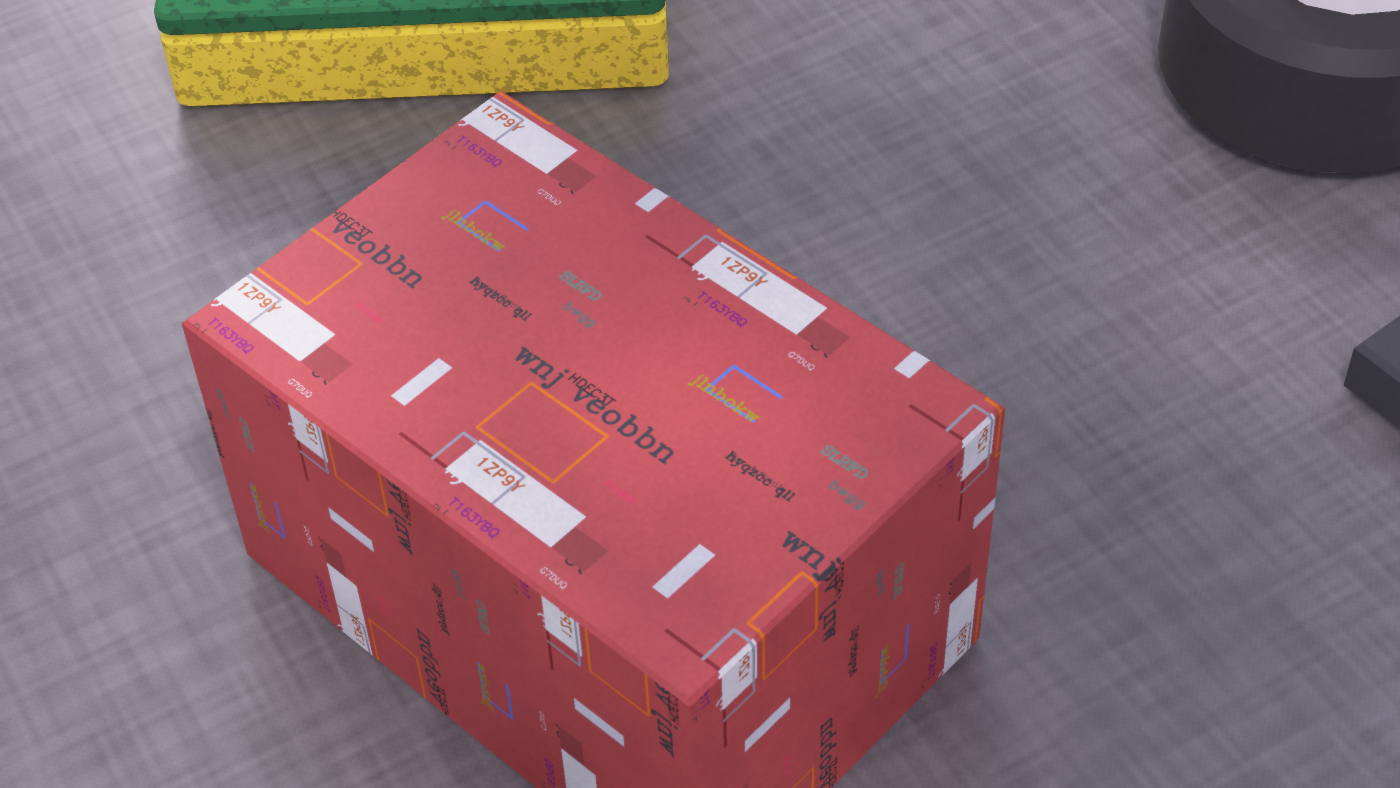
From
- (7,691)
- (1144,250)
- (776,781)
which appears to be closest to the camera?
(776,781)

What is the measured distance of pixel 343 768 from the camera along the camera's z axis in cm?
42.0

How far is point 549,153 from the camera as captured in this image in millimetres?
423

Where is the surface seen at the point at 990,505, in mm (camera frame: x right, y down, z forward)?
(49, 19, 402)

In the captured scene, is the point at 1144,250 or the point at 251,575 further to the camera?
the point at 1144,250

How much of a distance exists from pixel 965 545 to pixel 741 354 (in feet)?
0.168

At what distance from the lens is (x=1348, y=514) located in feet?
1.478

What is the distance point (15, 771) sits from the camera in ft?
1.381

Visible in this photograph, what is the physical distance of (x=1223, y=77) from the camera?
0.500 meters

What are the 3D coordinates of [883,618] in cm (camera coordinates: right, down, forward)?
(3.0, 3.7, 39.0)

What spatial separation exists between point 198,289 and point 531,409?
0.451 ft

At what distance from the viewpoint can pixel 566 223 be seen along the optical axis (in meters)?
0.412

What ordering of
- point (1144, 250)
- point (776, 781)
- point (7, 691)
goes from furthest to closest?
point (1144, 250) → point (7, 691) → point (776, 781)

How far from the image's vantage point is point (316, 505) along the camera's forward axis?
40.7cm

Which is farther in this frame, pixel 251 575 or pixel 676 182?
pixel 676 182

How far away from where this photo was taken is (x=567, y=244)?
0.409 metres

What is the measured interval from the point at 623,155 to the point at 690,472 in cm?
15.7

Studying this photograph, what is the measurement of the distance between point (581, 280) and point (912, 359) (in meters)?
0.058

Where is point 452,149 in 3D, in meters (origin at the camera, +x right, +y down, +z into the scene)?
(-0.044, -0.044, 0.424)

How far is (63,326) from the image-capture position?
1.607ft

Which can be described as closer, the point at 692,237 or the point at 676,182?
the point at 692,237

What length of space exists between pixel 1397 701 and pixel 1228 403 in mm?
73

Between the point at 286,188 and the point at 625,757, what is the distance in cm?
18.8
